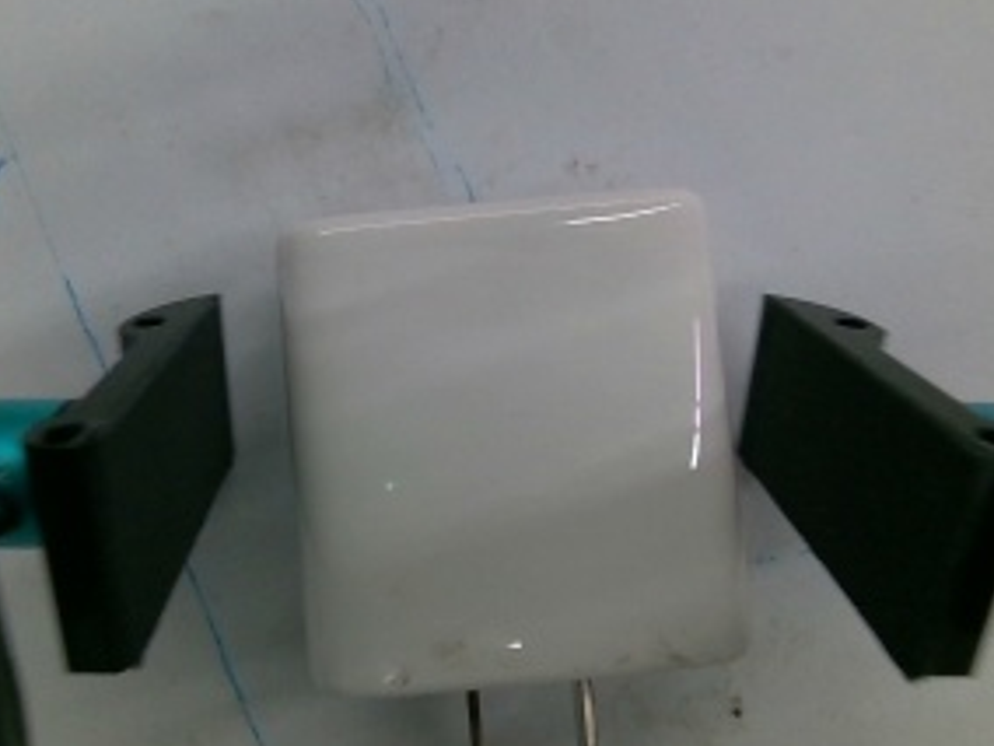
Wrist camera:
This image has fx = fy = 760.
The picture puts the white square charger block at a depth of 7.8 centimeters.
The breadth of the white square charger block is about 4.5 centimeters.
